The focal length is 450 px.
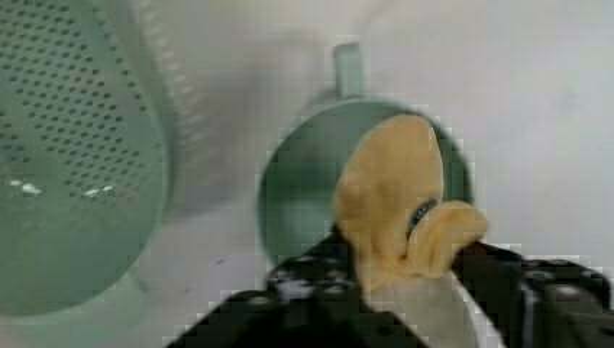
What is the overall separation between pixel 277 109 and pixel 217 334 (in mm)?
224

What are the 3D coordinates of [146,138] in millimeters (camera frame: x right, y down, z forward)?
(-108, -20, 289)

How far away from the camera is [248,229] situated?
0.301 meters

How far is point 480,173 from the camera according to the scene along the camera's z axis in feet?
0.999

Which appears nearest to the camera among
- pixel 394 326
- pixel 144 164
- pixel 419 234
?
pixel 394 326

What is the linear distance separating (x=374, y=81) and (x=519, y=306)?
203 millimetres

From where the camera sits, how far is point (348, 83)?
283 millimetres

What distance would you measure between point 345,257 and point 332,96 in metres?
0.183

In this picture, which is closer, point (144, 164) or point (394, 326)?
point (394, 326)

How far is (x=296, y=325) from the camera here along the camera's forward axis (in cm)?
10.5

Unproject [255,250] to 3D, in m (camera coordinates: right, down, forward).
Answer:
(-0.039, 0.054, 0.300)

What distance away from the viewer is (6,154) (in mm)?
285

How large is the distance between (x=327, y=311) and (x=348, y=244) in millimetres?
46

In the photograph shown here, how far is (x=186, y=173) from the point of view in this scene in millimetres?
302

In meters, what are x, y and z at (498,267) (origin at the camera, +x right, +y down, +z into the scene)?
(0.056, 0.030, 0.136)

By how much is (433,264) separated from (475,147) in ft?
0.576

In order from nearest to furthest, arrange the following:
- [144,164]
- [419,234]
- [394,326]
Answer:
[394,326], [419,234], [144,164]

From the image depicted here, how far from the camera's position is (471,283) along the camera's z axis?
0.153m

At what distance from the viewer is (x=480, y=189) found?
305mm

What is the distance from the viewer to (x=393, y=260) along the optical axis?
0.489 feet

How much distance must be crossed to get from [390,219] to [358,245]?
0.014 metres
